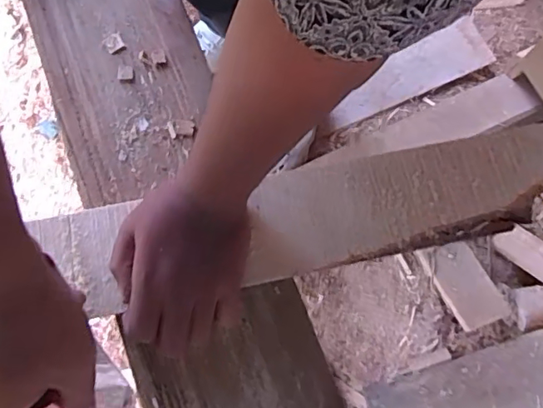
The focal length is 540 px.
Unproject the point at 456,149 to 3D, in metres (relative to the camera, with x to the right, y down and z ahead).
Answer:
(0.169, -0.055, 0.511)

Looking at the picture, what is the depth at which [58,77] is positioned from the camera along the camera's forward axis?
1.631 ft

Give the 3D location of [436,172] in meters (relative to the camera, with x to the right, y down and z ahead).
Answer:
(0.148, -0.032, 0.502)

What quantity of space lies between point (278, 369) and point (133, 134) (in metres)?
0.24

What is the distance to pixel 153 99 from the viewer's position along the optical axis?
504 mm

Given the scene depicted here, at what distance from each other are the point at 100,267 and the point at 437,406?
34.57 inches

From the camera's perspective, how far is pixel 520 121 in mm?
1170

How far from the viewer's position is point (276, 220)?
0.48 meters

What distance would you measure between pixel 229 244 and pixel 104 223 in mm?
114

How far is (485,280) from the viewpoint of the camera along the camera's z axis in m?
1.16

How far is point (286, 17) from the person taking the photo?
0.24m

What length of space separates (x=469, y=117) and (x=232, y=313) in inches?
37.14

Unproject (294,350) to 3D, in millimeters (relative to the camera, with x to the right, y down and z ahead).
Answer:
(17, 120, 482)

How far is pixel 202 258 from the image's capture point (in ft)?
1.42

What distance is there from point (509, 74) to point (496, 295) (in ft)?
1.55

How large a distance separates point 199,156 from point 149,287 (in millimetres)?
112

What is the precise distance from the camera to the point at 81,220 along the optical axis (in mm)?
461

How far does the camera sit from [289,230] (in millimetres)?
482
